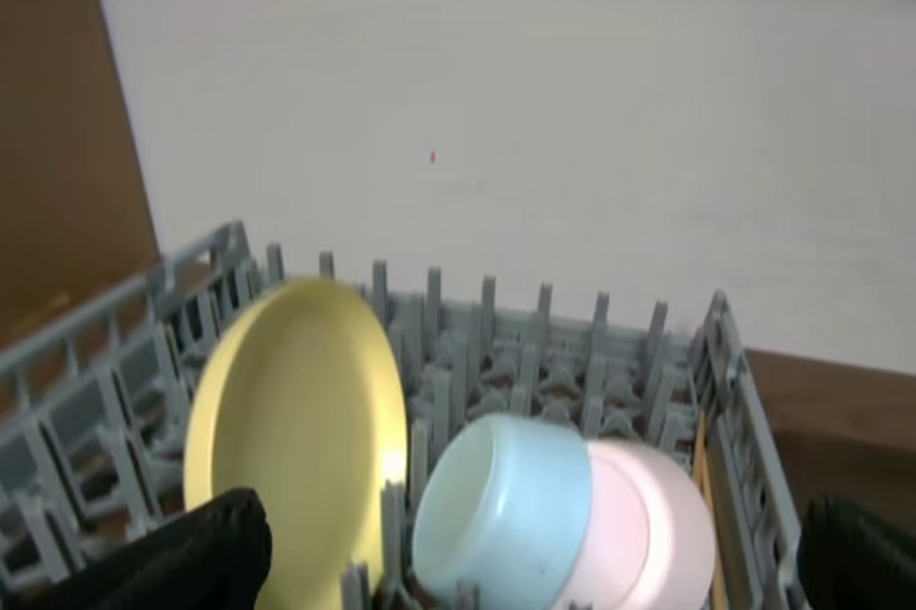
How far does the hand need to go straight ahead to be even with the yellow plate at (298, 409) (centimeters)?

about 19.3 centimetres

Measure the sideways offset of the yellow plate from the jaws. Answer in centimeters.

left by 12.4 centimetres

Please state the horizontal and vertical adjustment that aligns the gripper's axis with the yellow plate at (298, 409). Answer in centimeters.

left by 12.4 centimetres, down by 11.3 centimetres

